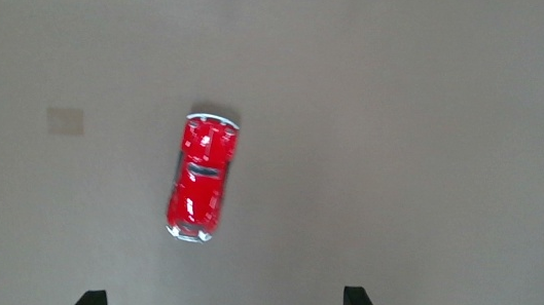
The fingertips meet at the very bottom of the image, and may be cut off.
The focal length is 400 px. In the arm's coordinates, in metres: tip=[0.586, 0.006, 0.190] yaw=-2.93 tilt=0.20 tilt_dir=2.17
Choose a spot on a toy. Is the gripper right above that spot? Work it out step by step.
Toy: pixel (202, 176)
Where the gripper would land: (224, 163)
Gap right in the image ≈ -0.019 m
Gap up in the image ≈ -0.007 m
Image right, in the arm's axes = (cos(yaw), sin(yaw)) = (cos(-2.93), sin(-2.93)) = (-0.978, -0.210)
Image up, in the arm's axes = (-sin(yaw), cos(yaw)) = (0.210, -0.978)
Move = gap right × image right + gap up × image up = -0.019 × (-0.978, -0.210) + (-0.007) × (0.210, -0.978) = (0.017, 0.011) m
New position = tip + move = (0.586, 0.006) + (0.017, 0.011) = (0.603, 0.017) m
Distance to move = √(0.017² + 0.011²) = 0.02025 m
Lined up (within 0.02 m)? 0.02025 ≥ 0.02, so no
